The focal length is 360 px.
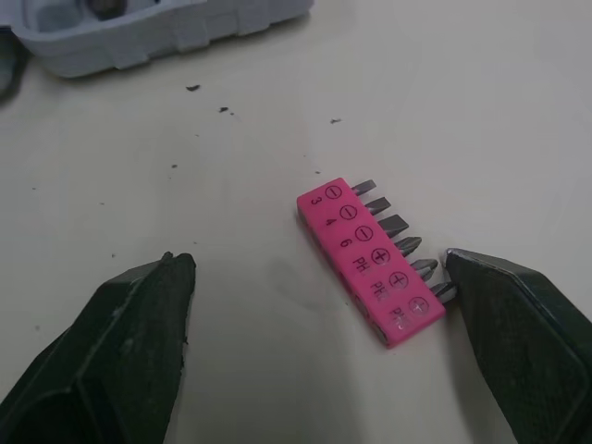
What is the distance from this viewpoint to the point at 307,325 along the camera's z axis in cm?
9.5

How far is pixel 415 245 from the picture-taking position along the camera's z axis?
0.335 ft

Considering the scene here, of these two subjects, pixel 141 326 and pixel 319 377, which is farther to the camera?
pixel 319 377

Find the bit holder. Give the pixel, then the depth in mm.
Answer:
(370, 265), 93 mm

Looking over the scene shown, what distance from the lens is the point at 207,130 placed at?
130mm

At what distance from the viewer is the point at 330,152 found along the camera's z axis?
0.399 feet

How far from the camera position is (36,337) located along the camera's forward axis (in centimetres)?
9.6

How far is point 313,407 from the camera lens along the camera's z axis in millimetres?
86

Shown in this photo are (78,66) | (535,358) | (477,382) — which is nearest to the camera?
(535,358)

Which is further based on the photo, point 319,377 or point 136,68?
point 136,68

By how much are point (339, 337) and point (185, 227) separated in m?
0.056

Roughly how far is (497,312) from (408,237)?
3.5 cm

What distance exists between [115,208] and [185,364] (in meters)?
0.056

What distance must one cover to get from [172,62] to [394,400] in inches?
5.73

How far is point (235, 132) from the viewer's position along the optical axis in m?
0.129

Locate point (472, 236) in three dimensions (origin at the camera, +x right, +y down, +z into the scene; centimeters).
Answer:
(5.1, 0.3, 10.4)

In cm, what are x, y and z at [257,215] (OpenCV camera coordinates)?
(-1.2, -0.3, 11.2)

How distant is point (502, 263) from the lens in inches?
3.12
